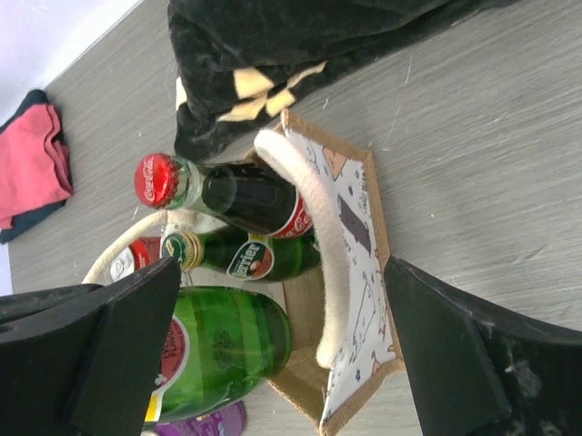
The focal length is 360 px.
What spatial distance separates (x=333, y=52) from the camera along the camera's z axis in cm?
35.2

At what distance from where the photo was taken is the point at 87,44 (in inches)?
24.93

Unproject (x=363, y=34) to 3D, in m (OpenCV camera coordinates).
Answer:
(0.071, -0.172, 0.325)

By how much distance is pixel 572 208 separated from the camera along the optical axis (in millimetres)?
283

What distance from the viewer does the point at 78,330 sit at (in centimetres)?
7.9

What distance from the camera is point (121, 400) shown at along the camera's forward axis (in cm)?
10.0

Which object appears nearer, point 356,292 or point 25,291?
point 356,292

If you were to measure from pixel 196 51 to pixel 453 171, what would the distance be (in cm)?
30.0

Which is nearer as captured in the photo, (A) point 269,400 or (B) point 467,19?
(B) point 467,19

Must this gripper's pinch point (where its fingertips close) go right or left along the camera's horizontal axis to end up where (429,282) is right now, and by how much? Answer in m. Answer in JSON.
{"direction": "right", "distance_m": 0.047}

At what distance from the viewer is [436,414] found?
99 mm

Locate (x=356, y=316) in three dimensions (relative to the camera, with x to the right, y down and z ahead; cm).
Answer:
(5.0, 6.7, 25.2)

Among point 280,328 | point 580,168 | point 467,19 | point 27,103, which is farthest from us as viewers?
point 27,103

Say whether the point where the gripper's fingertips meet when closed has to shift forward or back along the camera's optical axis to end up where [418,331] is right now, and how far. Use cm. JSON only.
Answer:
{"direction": "back", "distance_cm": 3.8}

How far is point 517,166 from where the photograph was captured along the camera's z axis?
11.92 inches

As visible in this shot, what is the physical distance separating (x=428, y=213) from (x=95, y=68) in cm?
61.2

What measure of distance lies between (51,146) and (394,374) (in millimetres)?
657

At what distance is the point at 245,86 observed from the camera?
0.400 metres

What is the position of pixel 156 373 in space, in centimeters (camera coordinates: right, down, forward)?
(-4.6, 5.4, 12.6)

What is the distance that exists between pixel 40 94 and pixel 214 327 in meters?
0.726

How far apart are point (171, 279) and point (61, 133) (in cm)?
67.9

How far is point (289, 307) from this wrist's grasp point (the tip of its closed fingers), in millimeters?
270

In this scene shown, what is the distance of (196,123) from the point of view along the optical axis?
48.2 cm

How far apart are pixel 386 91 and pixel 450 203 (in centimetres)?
13.0

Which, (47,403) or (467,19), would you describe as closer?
(47,403)

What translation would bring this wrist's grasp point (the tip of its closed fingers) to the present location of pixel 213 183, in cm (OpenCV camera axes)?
(-3.9, -4.0, 5.2)

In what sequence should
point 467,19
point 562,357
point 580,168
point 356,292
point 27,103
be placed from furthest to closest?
1. point 27,103
2. point 467,19
3. point 580,168
4. point 356,292
5. point 562,357
